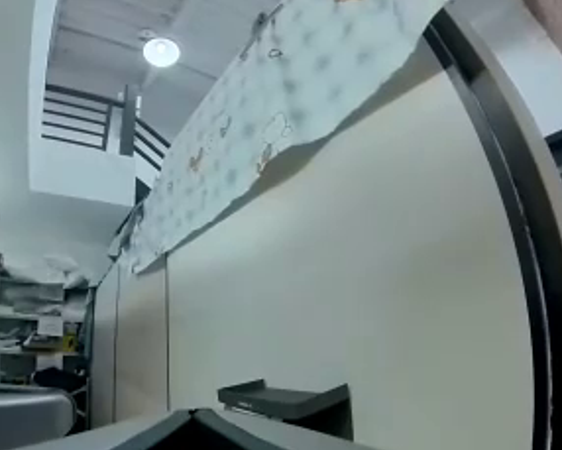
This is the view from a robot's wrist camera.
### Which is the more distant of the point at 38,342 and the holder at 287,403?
The point at 38,342

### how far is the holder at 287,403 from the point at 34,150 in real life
2.88 meters

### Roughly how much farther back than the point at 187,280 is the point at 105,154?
2.01 meters

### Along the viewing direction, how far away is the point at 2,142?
1.55 meters

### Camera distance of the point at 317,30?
0.52 meters

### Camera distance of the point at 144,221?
1.18 meters

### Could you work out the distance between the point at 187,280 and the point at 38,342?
3.06 meters

